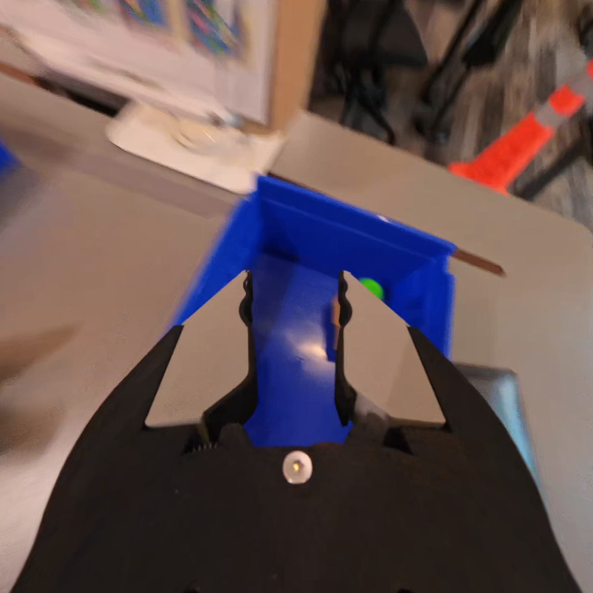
Operator: how far away is the surface at 197,388 from the camera in this shot
Give it in mm.
Robot: 69 mm
Operator: Report the depth value at the surface at 491,211. Give it in mm.
Robot: 414 mm
Operator: The surface at 247,297 and the surface at 257,132: which of them is farther from the lens?
Robot: the surface at 257,132
Operator: Depth of the surface at 208,570 from the viewer? Give it in mm.
Robot: 38 mm
Operator: Any idea how far the surface at 491,211 is from the surface at 208,570? Give it in mm.
Robot: 537 mm
Operator: At what distance from the camera does the surface at 111,10 appear? Give it in mm.
Robot: 206 mm
Operator: dist the surface at 111,10 to the surface at 257,132? Give it in mm.
Robot: 141 mm
